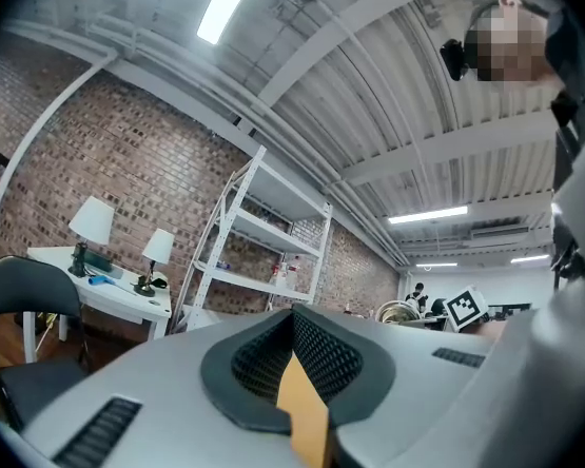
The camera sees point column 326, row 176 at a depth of 209 cm.
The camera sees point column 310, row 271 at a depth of 226 cm.
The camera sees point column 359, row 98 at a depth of 129 cm.
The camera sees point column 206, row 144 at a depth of 142 cm.
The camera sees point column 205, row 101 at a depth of 138 cm.
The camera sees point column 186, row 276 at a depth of 120 cm.
